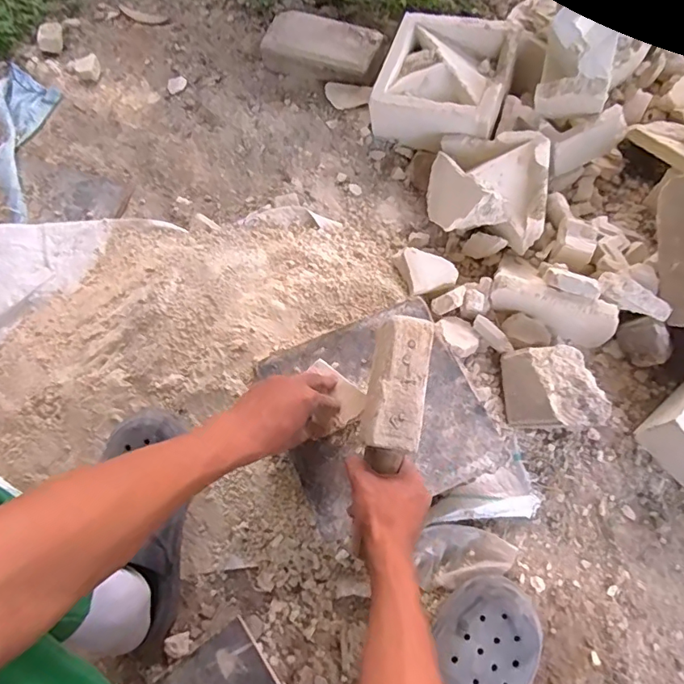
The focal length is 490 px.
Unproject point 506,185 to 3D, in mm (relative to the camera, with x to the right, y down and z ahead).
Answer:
(239, -227, 714)

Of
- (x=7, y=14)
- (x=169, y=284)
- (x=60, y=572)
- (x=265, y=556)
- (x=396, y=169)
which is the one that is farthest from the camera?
(x=7, y=14)

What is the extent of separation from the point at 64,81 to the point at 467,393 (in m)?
0.942

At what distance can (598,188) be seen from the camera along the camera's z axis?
84.2 cm

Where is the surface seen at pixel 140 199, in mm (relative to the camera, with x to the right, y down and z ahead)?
(-344, -242, 842)

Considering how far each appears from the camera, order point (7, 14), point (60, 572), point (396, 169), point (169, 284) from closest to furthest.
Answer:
point (60, 572) < point (169, 284) < point (396, 169) < point (7, 14)

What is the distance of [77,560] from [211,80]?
90.5cm

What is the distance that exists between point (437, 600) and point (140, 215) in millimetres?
728

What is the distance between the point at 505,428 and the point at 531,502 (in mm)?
100

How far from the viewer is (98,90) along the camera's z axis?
3.077 feet

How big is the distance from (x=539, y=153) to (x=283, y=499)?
0.603 metres

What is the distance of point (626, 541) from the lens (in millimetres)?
634

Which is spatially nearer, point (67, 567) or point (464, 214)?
point (67, 567)

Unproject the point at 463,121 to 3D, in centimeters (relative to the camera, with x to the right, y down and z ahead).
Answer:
(18.6, -33.7, 75.2)

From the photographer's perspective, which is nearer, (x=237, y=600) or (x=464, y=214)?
(x=237, y=600)

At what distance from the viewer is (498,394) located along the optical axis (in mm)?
695

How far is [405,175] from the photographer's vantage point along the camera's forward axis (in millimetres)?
832

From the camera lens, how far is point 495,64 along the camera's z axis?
81.2 centimetres

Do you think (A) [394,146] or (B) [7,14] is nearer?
(A) [394,146]

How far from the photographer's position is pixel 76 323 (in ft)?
2.345

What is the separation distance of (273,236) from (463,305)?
0.992 feet

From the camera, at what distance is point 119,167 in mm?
864

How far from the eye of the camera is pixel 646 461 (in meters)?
0.670
